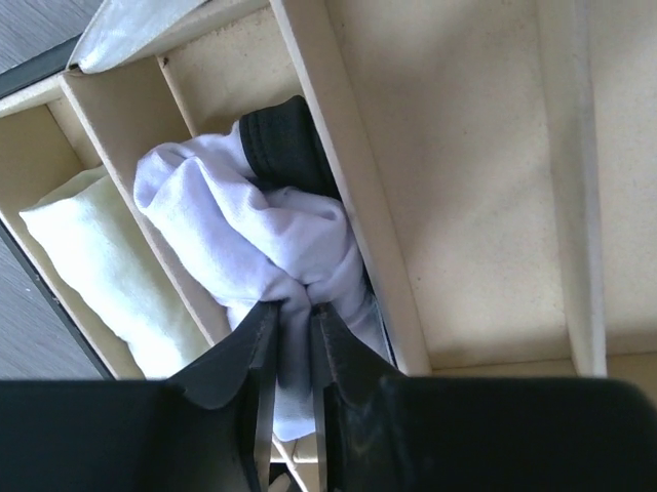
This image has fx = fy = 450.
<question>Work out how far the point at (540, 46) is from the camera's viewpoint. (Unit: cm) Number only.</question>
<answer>13.0</answer>
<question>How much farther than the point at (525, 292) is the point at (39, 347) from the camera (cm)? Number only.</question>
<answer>8.6</answer>
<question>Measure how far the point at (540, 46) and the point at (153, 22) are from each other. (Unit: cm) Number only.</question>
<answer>10.5</answer>
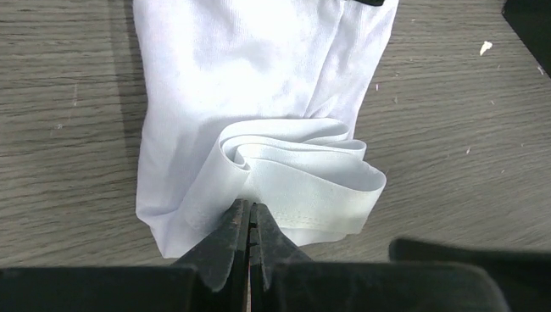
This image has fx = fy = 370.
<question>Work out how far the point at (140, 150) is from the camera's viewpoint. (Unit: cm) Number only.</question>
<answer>13.6</answer>
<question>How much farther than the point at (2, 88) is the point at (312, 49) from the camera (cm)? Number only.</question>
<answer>2.9</answer>
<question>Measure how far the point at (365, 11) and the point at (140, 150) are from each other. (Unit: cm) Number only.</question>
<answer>9.9</answer>
